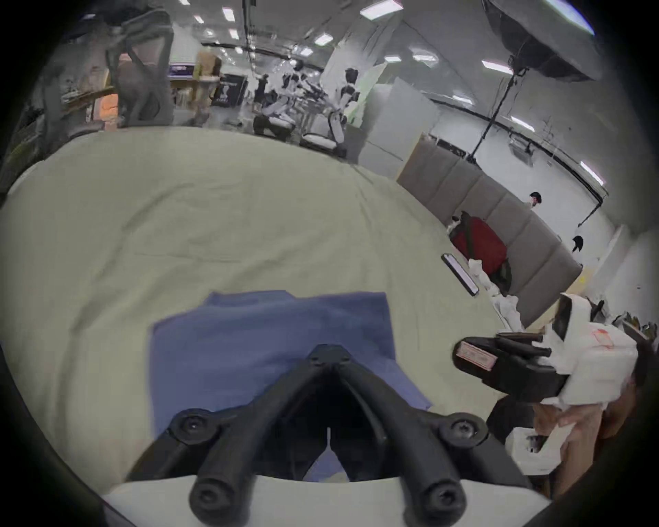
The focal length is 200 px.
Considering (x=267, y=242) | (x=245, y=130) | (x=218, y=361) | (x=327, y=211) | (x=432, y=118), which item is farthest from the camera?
(x=245, y=130)

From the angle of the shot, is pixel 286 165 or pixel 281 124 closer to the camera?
pixel 286 165

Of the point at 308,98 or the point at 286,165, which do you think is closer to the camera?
the point at 286,165

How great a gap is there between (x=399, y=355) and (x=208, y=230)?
0.995ft

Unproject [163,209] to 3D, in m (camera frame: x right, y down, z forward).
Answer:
(-0.252, -0.083, 0.218)

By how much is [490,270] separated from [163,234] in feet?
3.052

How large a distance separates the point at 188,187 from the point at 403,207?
71.5cm

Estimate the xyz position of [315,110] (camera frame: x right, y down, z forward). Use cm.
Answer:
(-25.1, -270.6, 276.0)

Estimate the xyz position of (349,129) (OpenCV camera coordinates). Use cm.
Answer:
(35.1, -243.6, 298.7)

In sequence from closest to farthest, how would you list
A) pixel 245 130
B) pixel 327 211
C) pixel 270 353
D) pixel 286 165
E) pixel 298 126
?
pixel 270 353
pixel 327 211
pixel 286 165
pixel 245 130
pixel 298 126

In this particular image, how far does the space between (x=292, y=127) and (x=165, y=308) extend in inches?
144.74

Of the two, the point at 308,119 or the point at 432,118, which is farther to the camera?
the point at 308,119

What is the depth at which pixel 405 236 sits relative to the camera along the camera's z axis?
0.508 meters

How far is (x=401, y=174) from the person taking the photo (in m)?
1.093

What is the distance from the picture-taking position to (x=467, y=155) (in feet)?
9.191

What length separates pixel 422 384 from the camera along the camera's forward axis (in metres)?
0.201

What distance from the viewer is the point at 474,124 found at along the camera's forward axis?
4.178m

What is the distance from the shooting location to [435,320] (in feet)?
1.005

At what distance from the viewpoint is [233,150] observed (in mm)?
493

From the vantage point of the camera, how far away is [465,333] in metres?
0.318

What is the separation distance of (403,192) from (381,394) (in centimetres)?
107.2

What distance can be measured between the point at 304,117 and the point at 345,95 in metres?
1.377

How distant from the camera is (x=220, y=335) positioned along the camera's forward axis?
139mm
